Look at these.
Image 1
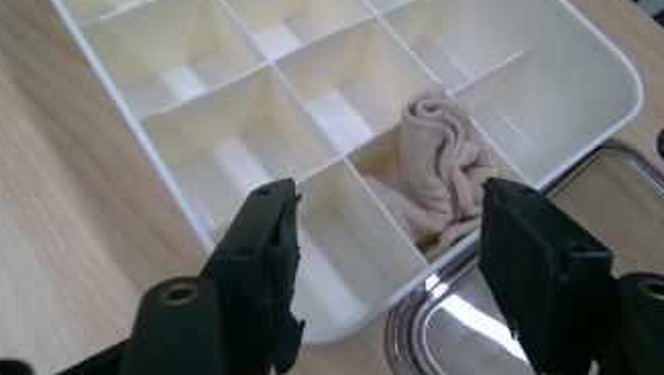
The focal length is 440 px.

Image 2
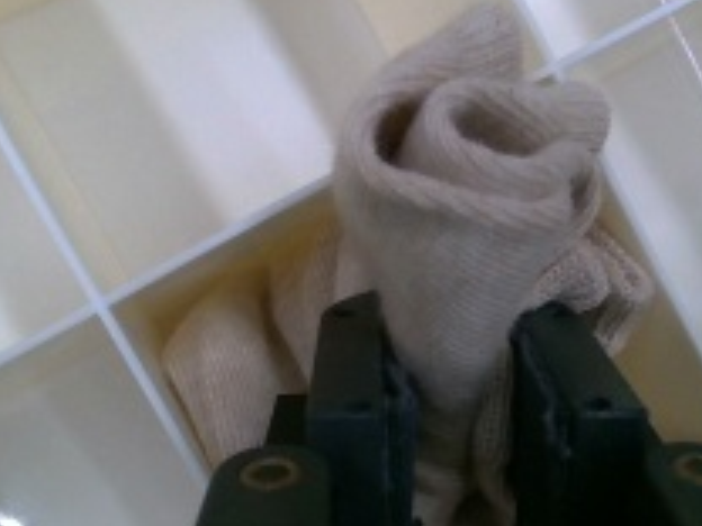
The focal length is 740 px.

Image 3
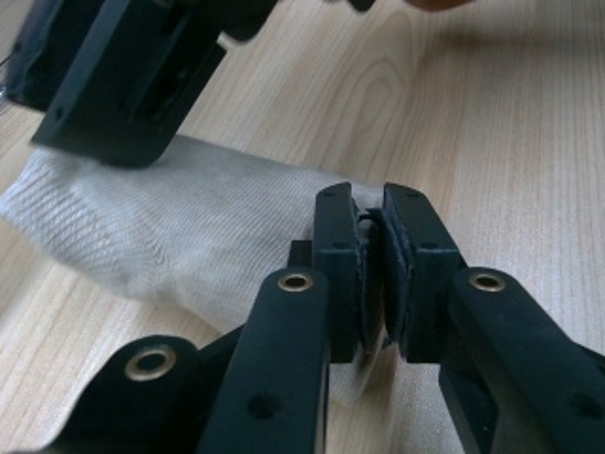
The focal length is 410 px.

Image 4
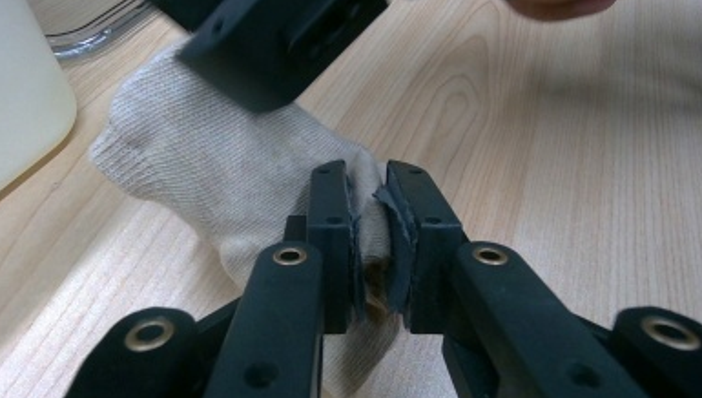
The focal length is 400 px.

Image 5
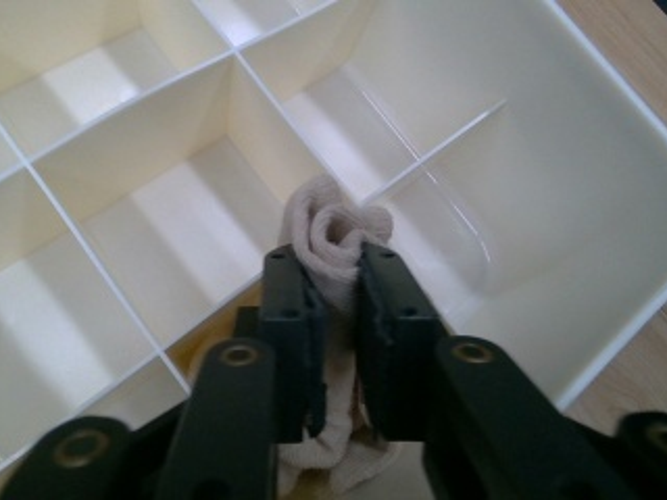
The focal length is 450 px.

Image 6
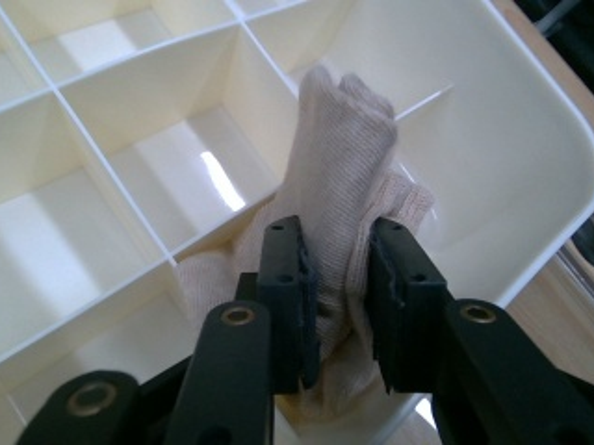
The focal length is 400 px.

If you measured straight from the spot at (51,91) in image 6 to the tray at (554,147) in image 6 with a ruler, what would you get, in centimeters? 15.8
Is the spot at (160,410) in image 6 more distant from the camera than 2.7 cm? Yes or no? yes
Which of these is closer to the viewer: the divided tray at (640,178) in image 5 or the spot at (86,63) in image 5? divided tray at (640,178) in image 5
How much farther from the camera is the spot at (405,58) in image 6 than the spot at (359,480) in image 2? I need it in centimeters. 9.3
